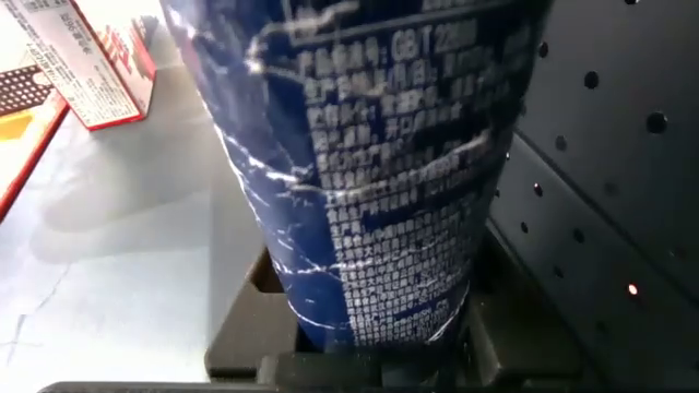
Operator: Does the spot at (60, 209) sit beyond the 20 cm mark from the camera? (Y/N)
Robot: Y
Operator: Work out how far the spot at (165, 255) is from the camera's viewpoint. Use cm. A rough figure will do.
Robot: Around 21 cm
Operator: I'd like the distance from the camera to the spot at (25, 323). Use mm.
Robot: Around 188 mm
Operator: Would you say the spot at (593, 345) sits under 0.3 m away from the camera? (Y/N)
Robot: Y
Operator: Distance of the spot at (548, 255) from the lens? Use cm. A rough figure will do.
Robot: Around 15 cm
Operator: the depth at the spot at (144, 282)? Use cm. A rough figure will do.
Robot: Around 20 cm
